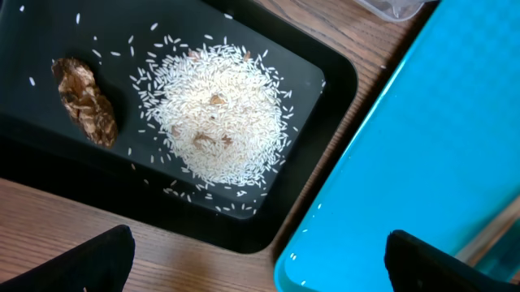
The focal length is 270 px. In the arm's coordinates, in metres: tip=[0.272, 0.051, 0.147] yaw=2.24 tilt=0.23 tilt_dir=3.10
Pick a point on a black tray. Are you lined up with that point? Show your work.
Black tray: pixel (53, 161)
Spot straight below the gripper: (234, 139)
Error right in the picture ≈ -0.151 m
Error up in the picture ≈ -0.015 m
Picture right, in the arm's axes = (cos(yaw), sin(yaw)) = (cos(2.24), sin(2.24)) = (-0.620, 0.784)
Picture up, in the arm's axes = (-sin(yaw), cos(yaw)) = (-0.784, -0.620)
Move = error right × picture right + error up × picture up = -0.151 × (-0.620, 0.784) + (-0.015) × (-0.784, -0.620) = (0.105, -0.109) m
New position = tip + move = (0.272, 0.051) + (0.105, -0.109) = (0.377, -0.058) m
Distance to move = √(0.105² + (-0.109)²) = 0.151 m
Lined up (within 0.02 m)? 0.151 ≥ 0.02, so no
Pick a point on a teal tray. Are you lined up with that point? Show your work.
Teal tray: pixel (423, 179)
Spot straight below the gripper: (234, 139)
Error right in the picture ≈ 0.206 m
Error up in the picture ≈ -0.052 m
Picture right, in the arm's axes = (cos(yaw), sin(yaw)) = (cos(2.24), sin(2.24)) = (-0.620, 0.784)
Picture up, in the arm's axes = (-sin(yaw), cos(yaw)) = (-0.784, -0.620)
Move = error right × picture right + error up × picture up = 0.206 × (-0.620, 0.784) + (-0.052) × (-0.784, -0.620) = (-0.087, 0.194) m
New position = tip + move = (0.272, 0.051) + (-0.087, 0.194) = (0.185, 0.245) m
Distance to move = √((-0.087)² + 0.194²) = 0.213 m
Lined up (within 0.02 m)? 0.213 ≥ 0.02, so no
